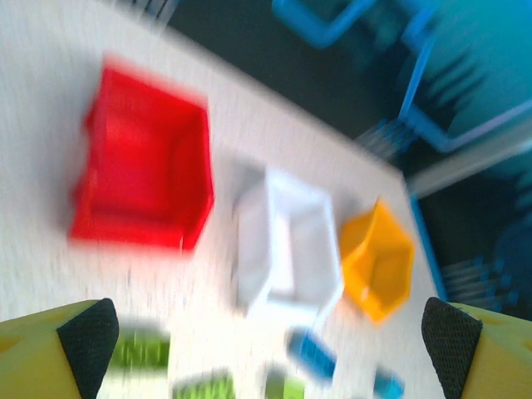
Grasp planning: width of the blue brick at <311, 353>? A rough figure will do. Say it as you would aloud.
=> four centimetres
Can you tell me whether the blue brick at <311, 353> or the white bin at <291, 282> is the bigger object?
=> the white bin
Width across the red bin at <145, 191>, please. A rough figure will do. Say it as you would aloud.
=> twelve centimetres
